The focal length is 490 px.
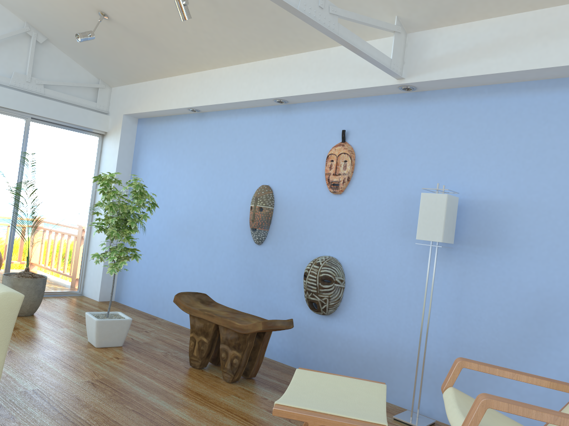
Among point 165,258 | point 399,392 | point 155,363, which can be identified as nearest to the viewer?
point 399,392

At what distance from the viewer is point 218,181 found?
190 inches

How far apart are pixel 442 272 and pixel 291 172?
5.13ft

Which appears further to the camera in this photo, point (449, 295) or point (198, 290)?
point (198, 290)

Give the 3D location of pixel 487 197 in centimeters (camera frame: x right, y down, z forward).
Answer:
(129, -10, 312)

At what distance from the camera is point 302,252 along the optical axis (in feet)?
13.3

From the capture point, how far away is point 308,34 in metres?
3.77

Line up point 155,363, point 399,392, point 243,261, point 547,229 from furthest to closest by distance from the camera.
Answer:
point 243,261, point 155,363, point 399,392, point 547,229

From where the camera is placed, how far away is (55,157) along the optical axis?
222 inches

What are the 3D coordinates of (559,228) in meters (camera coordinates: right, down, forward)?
(1.58, 0.09, 2.84)

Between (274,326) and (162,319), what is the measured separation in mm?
2320

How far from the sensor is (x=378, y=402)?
221cm

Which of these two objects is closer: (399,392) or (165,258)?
(399,392)

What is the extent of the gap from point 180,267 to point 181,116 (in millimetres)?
1627

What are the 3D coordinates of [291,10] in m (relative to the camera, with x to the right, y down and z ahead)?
(0.04, -1.04, 2.52)

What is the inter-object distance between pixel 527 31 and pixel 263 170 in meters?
2.36

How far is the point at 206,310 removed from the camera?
144 inches

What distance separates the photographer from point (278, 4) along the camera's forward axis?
246cm

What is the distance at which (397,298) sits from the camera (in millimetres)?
3460

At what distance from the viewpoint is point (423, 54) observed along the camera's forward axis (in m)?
3.29

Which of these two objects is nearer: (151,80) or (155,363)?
(155,363)

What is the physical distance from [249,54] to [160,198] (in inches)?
78.8

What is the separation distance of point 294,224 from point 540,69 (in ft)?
6.99
